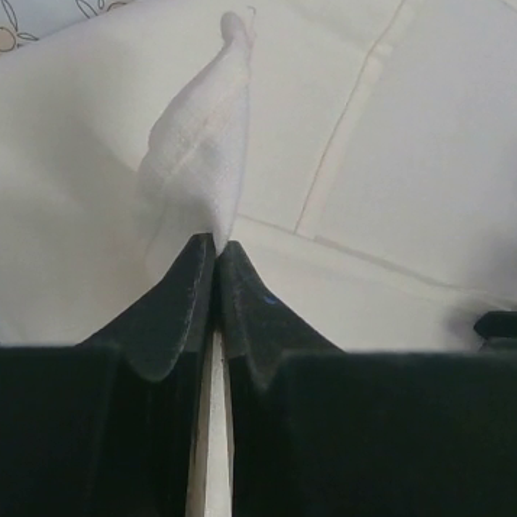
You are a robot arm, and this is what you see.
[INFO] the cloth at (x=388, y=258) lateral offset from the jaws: 7.7 centimetres right
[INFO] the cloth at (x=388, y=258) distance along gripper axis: 5.8 centimetres
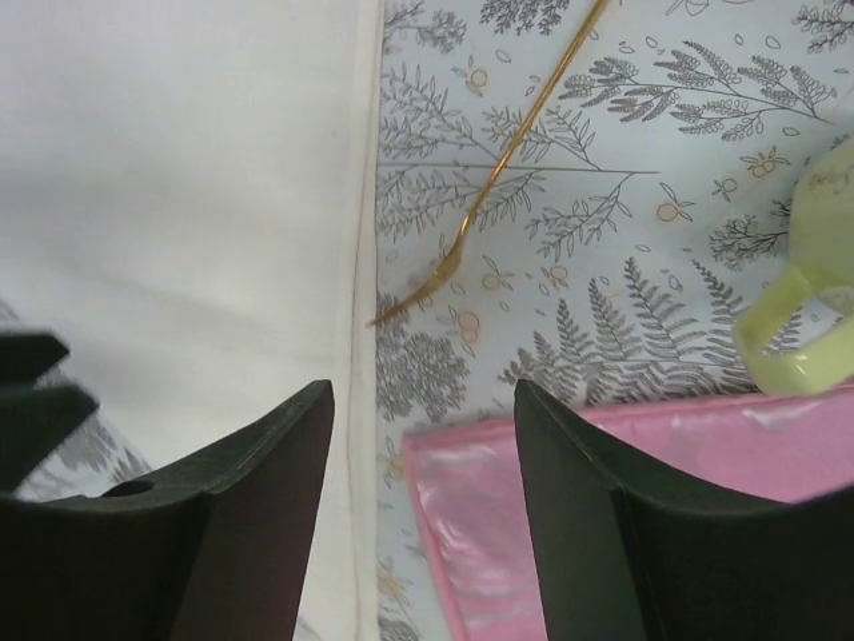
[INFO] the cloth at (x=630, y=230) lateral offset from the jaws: 9.7 centimetres right
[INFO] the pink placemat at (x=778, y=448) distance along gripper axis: 3.0 centimetres
